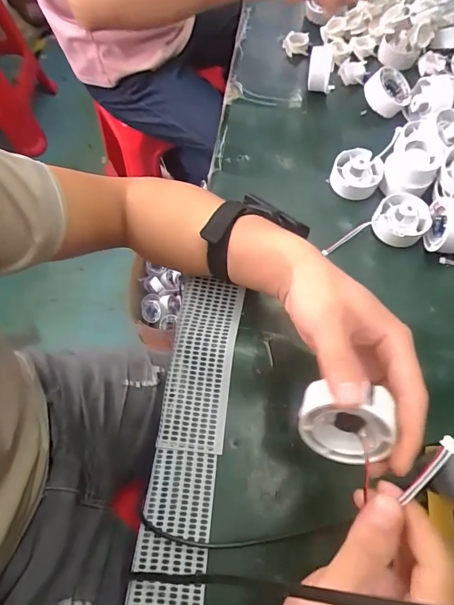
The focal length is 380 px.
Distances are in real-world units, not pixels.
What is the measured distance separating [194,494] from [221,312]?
0.160 m

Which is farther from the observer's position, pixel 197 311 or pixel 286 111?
pixel 286 111

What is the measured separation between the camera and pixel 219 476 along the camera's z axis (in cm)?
32.1

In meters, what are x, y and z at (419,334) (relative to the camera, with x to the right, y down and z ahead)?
(0.192, 0.032, 0.383)

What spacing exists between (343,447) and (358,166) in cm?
31.5

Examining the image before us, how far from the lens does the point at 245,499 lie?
31.3 cm

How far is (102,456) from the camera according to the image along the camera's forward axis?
49.6 cm

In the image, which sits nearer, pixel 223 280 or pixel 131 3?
pixel 223 280

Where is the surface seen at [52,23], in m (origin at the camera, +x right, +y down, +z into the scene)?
(-0.346, -0.554, 0.761)

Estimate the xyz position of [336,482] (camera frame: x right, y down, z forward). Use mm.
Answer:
(90, 148, 316)

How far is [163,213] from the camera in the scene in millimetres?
363

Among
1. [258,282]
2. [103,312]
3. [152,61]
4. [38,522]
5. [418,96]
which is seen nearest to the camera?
[258,282]

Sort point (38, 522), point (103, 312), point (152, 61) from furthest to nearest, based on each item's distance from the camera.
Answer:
point (103, 312) → point (152, 61) → point (38, 522)

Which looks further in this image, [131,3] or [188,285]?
[131,3]

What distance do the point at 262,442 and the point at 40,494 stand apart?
0.884ft

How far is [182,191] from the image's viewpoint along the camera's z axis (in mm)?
370

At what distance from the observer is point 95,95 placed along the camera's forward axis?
0.875 metres

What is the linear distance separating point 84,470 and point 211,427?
0.232m

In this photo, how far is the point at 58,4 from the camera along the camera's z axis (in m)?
0.687

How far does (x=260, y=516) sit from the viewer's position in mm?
307

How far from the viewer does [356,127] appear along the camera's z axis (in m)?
0.526

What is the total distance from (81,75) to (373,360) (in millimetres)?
897
